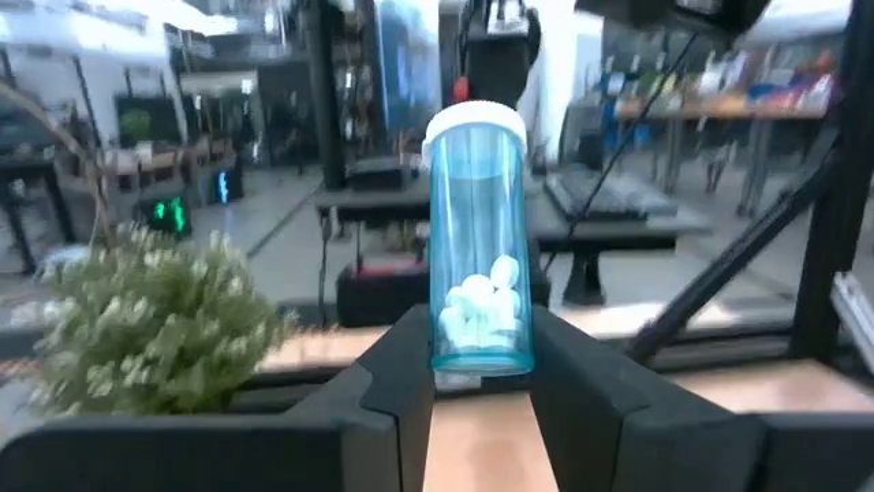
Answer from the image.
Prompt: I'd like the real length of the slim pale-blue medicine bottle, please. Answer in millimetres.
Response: 63 millimetres

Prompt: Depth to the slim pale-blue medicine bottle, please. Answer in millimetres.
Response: 105 millimetres

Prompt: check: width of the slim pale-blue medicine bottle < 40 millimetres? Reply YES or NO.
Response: YES

